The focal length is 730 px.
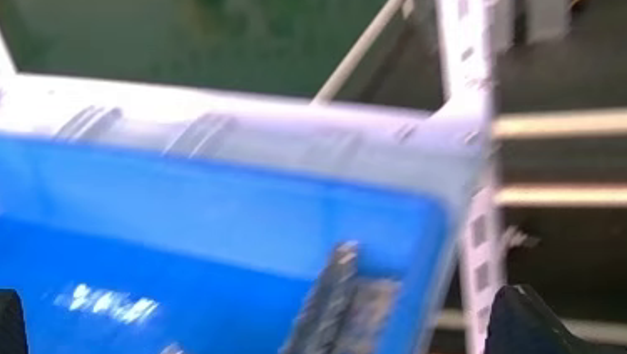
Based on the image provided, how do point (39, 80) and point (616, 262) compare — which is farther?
point (616, 262)

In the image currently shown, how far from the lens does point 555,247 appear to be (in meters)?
1.526

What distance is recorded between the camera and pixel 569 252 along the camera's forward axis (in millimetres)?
1503

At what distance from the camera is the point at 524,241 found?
5.126ft

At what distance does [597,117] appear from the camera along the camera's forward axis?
110.0 cm

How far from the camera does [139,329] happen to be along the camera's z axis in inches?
17.24

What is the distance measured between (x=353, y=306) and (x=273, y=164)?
22.4cm

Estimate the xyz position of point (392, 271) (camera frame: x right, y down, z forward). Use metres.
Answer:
(0.045, 0.057, 0.439)

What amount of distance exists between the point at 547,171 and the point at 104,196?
0.760m

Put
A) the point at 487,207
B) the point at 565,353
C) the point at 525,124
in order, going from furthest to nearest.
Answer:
the point at 525,124, the point at 487,207, the point at 565,353

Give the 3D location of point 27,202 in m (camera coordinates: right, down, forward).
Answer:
(-0.220, 0.019, 0.539)

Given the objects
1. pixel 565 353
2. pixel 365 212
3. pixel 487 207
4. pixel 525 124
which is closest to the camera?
pixel 565 353

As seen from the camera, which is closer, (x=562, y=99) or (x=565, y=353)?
(x=565, y=353)

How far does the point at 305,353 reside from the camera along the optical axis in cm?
37.6

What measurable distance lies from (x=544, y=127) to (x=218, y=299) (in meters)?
0.776

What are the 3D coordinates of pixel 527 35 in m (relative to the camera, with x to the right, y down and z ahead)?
(0.401, -0.264, 1.510)

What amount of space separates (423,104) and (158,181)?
954 mm

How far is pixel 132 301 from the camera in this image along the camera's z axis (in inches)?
18.11

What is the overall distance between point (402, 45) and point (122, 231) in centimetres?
118.5

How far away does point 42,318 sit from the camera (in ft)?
1.478

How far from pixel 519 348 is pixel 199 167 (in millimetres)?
344

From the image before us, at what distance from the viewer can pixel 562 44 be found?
146.0 centimetres

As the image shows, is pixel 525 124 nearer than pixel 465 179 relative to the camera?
No
